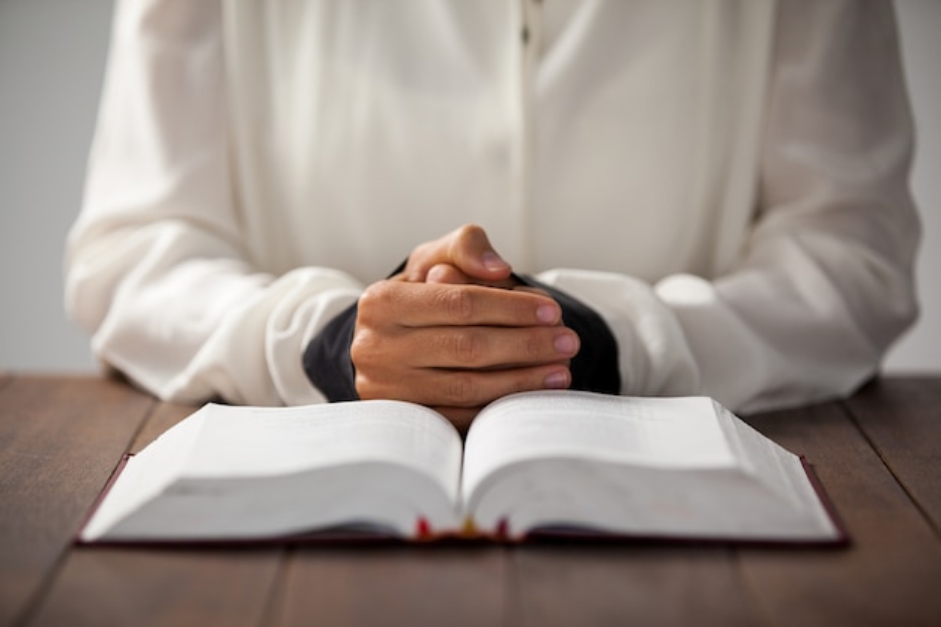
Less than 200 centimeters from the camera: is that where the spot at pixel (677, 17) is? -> Yes
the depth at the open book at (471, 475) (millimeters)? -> Around 752 millimeters
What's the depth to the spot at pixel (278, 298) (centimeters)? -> Around 96.1 centimeters
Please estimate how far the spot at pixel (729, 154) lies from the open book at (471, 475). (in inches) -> Around 15.1 inches
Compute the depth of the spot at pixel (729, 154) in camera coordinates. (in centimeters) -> Around 106.6 centimeters
